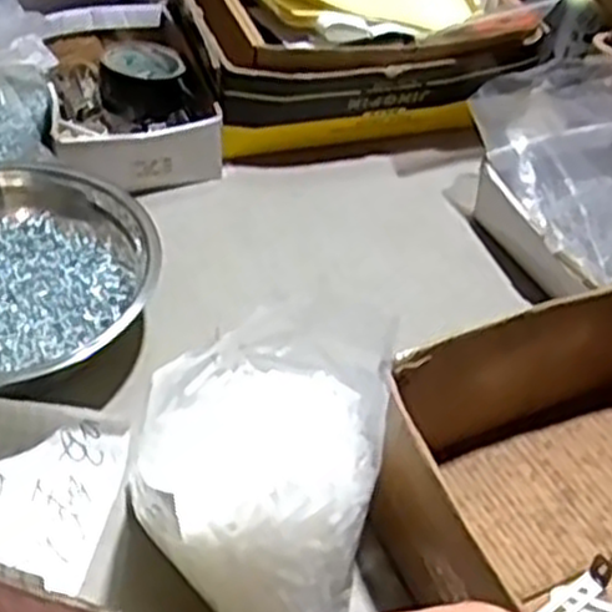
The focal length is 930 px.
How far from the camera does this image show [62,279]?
766mm

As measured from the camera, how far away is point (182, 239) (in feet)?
2.718

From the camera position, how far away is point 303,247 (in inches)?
33.33

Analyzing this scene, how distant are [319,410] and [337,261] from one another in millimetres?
244

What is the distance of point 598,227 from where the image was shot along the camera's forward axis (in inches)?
32.37

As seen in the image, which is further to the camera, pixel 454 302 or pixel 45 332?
pixel 454 302

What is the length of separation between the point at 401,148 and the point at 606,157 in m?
0.199

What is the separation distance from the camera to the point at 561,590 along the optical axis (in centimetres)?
61.3

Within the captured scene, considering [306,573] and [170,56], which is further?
[170,56]

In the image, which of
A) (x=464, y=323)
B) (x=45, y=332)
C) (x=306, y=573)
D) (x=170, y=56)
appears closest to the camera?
(x=306, y=573)

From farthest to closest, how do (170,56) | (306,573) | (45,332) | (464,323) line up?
(170,56), (464,323), (45,332), (306,573)

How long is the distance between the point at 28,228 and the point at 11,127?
114 mm

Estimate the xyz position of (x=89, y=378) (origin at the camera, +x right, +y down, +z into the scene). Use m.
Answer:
(-0.165, 0.055, 0.699)

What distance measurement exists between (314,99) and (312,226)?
12.9cm

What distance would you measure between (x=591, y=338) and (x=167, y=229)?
14.78 inches

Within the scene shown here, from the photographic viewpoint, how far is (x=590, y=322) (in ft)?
2.185

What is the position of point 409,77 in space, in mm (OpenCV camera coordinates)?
(100, -220, 892)

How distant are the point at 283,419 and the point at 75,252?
282mm

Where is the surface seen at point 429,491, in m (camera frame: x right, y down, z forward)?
(0.070, 0.106, 0.537)

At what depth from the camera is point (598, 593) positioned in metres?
0.612

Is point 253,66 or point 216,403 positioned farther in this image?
point 253,66

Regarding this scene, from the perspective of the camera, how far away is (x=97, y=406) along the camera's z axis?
0.683 metres

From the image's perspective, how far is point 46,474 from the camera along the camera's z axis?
0.653 metres
